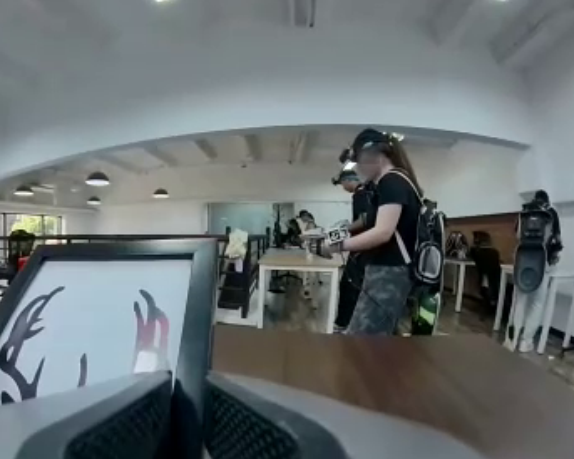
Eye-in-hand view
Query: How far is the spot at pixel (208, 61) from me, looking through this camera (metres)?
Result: 2.55
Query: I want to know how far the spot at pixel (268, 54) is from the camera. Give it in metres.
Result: 2.58
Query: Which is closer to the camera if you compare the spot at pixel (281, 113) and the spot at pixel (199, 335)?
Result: spot at pixel (199, 335)
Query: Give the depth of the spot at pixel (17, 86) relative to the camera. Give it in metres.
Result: 2.19
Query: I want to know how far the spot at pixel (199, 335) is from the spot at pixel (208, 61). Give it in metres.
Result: 3.23
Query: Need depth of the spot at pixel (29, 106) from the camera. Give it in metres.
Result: 2.40
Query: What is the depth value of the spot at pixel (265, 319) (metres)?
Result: 2.84
